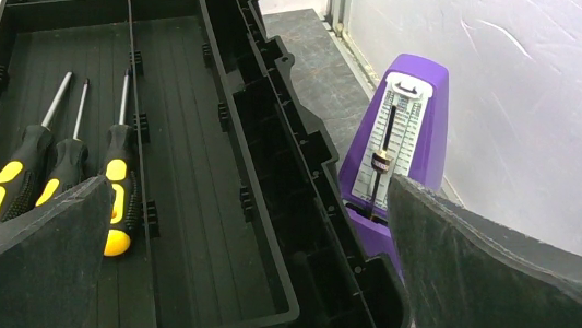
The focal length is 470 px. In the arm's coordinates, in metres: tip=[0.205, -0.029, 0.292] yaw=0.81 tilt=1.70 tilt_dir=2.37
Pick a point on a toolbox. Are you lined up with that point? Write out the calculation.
Toolbox: at (246, 291)
Spot straight below the gripper: (258, 316)
Error right in the image ≈ -0.006 m
Error up in the image ≈ 0.014 m
Image right, in the arm's axes = (cos(yaw), sin(yaw)) = (cos(0.81), sin(0.81)) = (0.689, 0.724)
Image up, in the arm's axes = (-sin(yaw), cos(yaw)) = (-0.724, 0.689)
Move = error right * image right + error up * image up = -0.006 * (0.689, 0.724) + 0.014 * (-0.724, 0.689) = (-0.014, 0.005) m
Goal = tip + move = (0.205, -0.029) + (-0.014, 0.005) = (0.191, -0.024) m
Distance to move = sqrt((-0.014)^2 + 0.005^2) = 0.015 m
Lined up (within 0.02 m)? 0.015 < 0.02, so yes
